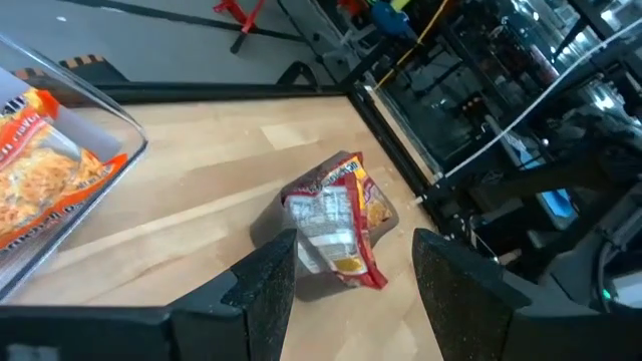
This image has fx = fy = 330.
please estimate depth for the point at 129,127
26.0 centimetres
whats closer to the camera the point at 291,85 or the point at 449,98
the point at 291,85
whats closer to the camera the point at 156,39 or the point at 379,116
the point at 379,116
